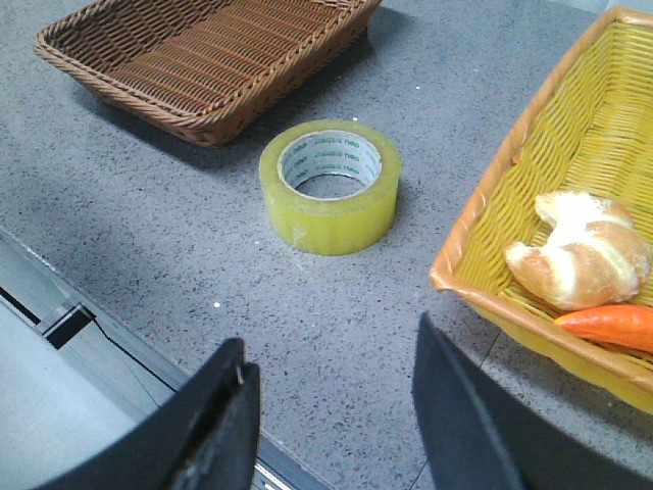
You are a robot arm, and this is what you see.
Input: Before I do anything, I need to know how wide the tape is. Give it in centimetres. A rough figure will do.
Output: 10
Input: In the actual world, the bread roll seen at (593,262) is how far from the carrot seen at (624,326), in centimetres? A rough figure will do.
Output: 4
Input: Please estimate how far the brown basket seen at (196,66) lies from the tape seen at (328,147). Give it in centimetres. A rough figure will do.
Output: 21
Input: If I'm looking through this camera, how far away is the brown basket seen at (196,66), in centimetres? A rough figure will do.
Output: 55
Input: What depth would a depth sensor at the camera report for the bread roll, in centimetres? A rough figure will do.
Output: 31
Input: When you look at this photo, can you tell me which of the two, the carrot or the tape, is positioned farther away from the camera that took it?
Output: tape
